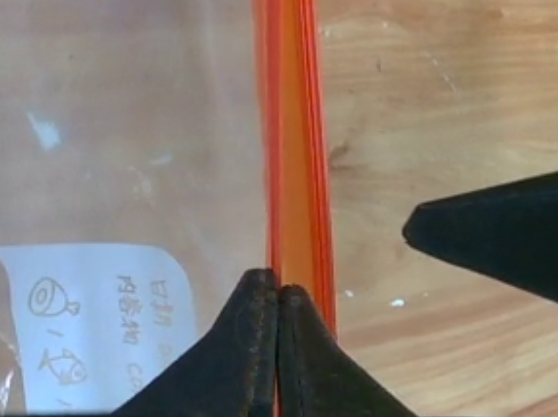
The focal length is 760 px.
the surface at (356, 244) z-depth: 321 mm.
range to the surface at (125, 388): 277 mm.
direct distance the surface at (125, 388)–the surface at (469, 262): 142 mm.
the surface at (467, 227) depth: 189 mm.
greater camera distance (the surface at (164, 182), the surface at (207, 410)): The surface at (164, 182).
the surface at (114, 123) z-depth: 269 mm.
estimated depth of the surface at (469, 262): 196 mm.
